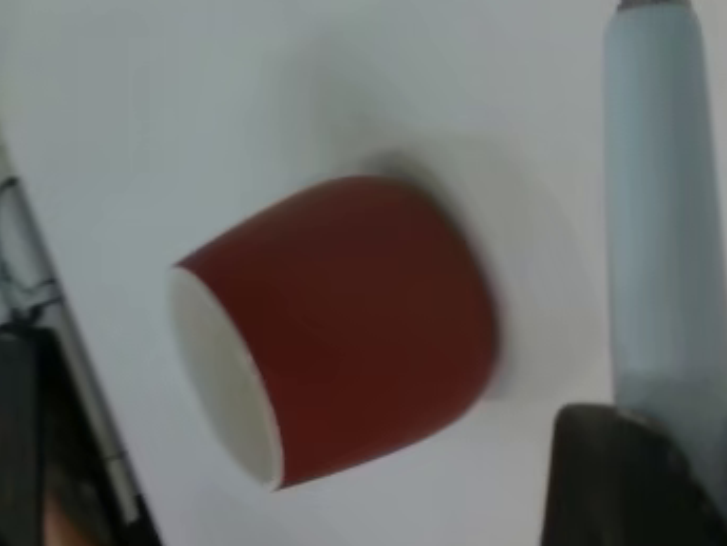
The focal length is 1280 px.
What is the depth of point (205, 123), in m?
0.583
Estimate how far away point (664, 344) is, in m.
0.120
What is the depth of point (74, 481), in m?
1.488
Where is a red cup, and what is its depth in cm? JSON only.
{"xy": [333, 319], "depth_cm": 38.9}
